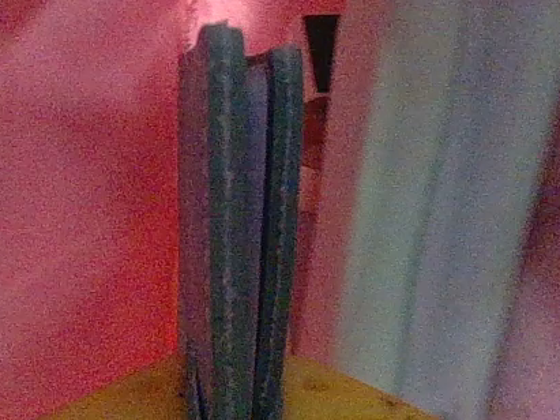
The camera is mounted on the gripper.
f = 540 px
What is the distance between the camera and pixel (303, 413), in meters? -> about 0.073 m
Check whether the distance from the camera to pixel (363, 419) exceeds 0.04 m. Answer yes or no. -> yes
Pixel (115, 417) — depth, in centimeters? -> about 7.1 cm
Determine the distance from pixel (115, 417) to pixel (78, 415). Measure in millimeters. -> about 5 mm
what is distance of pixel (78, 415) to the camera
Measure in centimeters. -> about 7.1 cm
